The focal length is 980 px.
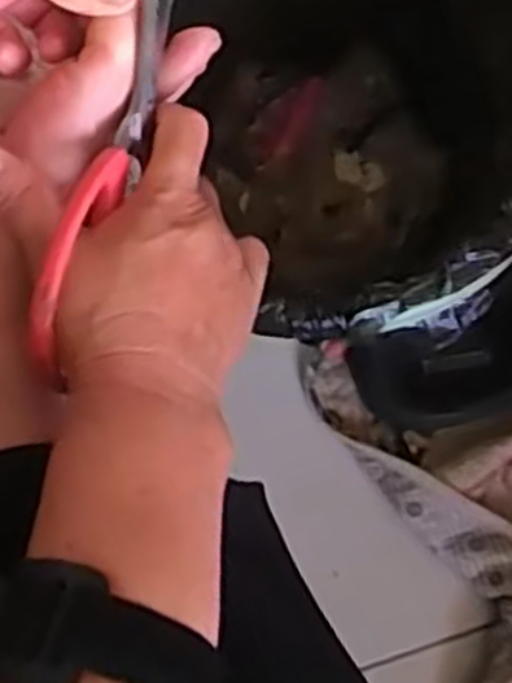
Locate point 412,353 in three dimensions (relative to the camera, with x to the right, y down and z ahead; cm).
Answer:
(11.5, 0.6, 74.2)

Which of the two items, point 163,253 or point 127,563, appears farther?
point 163,253

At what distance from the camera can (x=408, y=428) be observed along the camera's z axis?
74.7 centimetres

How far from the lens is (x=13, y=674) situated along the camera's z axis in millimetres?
280

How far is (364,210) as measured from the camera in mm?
655

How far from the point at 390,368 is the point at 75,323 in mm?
426

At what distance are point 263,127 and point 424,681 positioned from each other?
407 millimetres

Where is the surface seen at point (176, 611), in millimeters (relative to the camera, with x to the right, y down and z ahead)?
(-24, 77, 301)

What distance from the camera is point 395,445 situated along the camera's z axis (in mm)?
755

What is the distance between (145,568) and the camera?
301 millimetres

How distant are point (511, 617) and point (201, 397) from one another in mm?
455

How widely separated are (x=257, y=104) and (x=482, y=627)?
0.411m

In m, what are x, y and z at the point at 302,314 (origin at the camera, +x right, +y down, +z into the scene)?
(0.022, -0.015, 0.486)

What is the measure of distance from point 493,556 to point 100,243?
0.479 metres

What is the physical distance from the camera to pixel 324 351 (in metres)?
0.756

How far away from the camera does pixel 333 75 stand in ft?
2.327

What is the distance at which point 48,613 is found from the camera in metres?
0.287

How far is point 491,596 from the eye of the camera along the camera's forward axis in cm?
73.9

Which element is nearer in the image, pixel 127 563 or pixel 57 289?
pixel 127 563

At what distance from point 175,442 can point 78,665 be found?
0.253 feet
